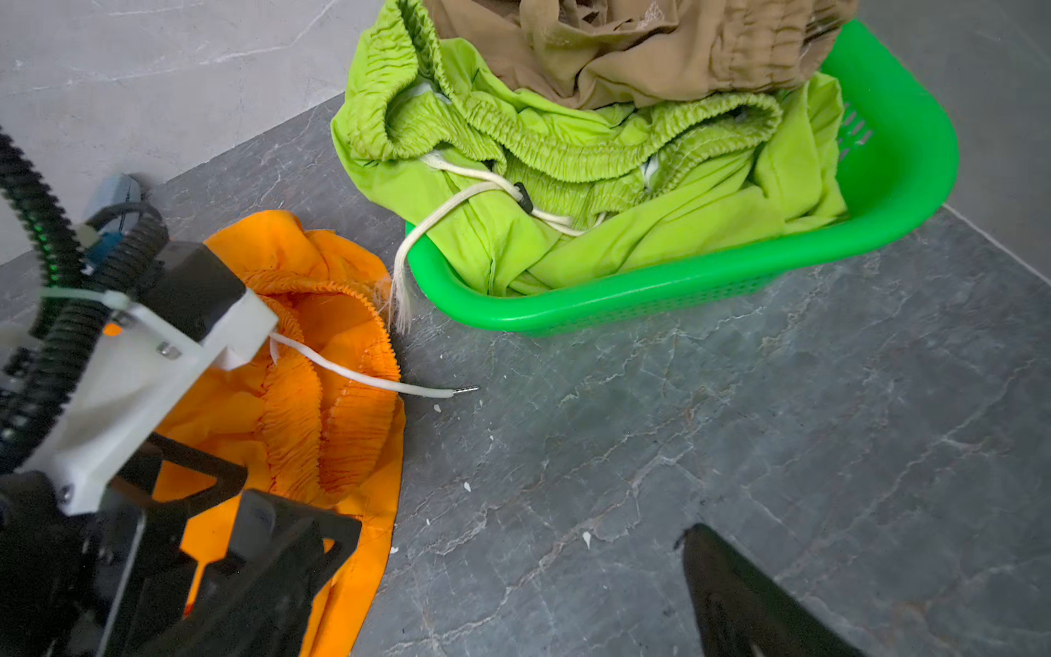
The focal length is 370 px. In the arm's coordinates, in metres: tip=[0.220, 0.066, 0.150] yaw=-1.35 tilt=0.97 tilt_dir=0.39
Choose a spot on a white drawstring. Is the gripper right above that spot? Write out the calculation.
White drawstring: pixel (363, 378)
Where the gripper would land: (556, 535)
Offset right in the picture ≈ -0.122 m
Offset up in the picture ≈ 0.092 m
Picture right, in the arm's axes = (cos(yaw), sin(yaw)) = (cos(-1.35), sin(-1.35)) = (0.219, -0.976)
Picture up, in the arm's axes = (-sin(yaw), cos(yaw)) = (0.976, 0.219)
Move = offset right × picture right + offset up × picture up = -0.122 × (0.219, -0.976) + 0.092 × (0.976, 0.219) = (0.063, 0.139) m
New position = tip + move = (0.220, 0.066) + (0.063, 0.139) = (0.283, 0.205) m
Distance to move = √(0.063² + 0.139²) = 0.153 m
Lined up (within 0.02 m)? 0.153 ≥ 0.02, so no
